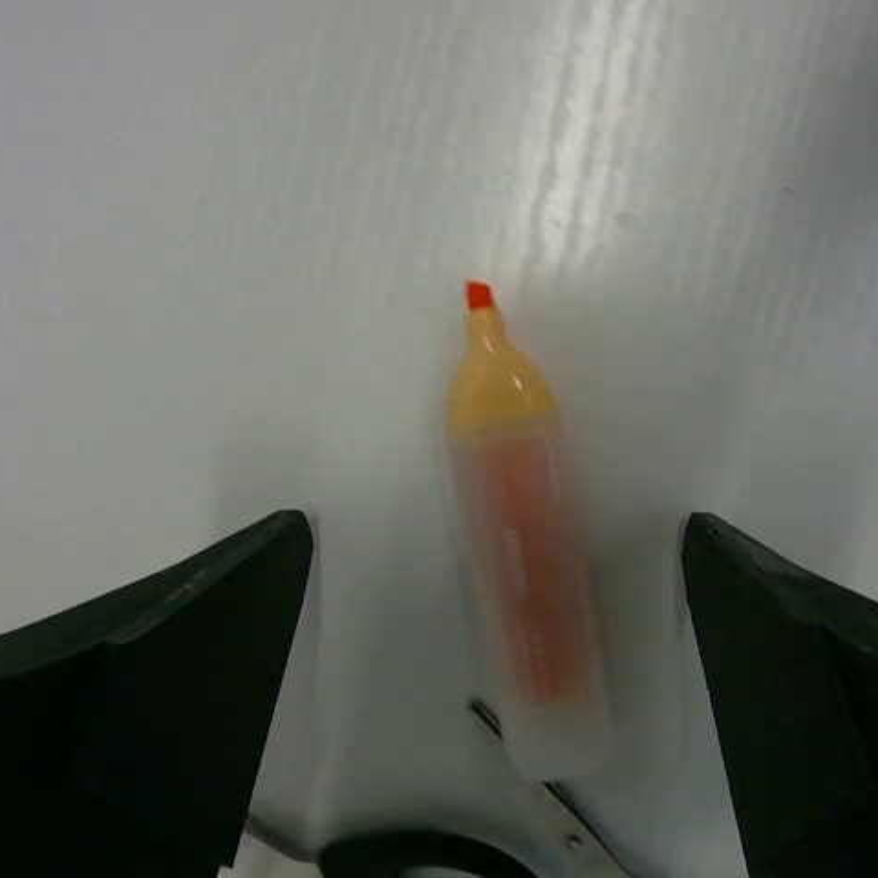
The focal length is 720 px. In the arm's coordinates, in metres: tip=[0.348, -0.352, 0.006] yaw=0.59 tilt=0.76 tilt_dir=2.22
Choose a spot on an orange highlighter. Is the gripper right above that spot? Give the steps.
Orange highlighter: at (518, 507)
Spot straight below the gripper: (492, 526)
Gap right in the picture ≈ 0.006 m
Gap up in the picture ≈ 0.005 m
Picture right, in the arm's axes = (cos(yaw), sin(yaw)) = (cos(0.59), sin(0.59)) = (0.831, 0.556)
Picture up, in the arm's axes = (-sin(yaw), cos(yaw)) = (-0.556, 0.831)
Move = gap right × picture right + gap up × picture up = 0.006 × (0.831, 0.556) + 0.005 × (-0.556, 0.831) = (0.002, 0.007) m
Target = tip + move = (0.348, -0.352) + (0.002, 0.007) = (0.350, -0.345) m
Length of the move = √(0.002² + 0.007²) = 0.007 m
Lined up (within 0.02 m)? 0.007 < 0.02, so yes
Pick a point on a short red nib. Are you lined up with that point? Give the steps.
Short red nib: at (481, 297)
Spot straight below the gripper: (492, 526)
Gap right in the picture ≈ -0.001 m
Gap up in the picture ≈ 0.047 m
Picture right, in the arm's axes = (cos(yaw), sin(yaw)) = (cos(0.59), sin(0.59)) = (0.831, 0.556)
Picture up, in the arm's axes = (-sin(yaw), cos(yaw)) = (-0.556, 0.831)
Move = gap right × picture right + gap up × picture up = -0.001 × (0.831, 0.556) + 0.047 × (-0.556, 0.831) = (-0.027, 0.039) m
Target = tip + move = (0.348, -0.352) + (-0.027, 0.039) = (0.321, -0.313) m
Length of the move = √((-0.027)² + 0.039²) = 0.047 m
Lined up (within 0.02 m)? 0.047 ≥ 0.02, so no
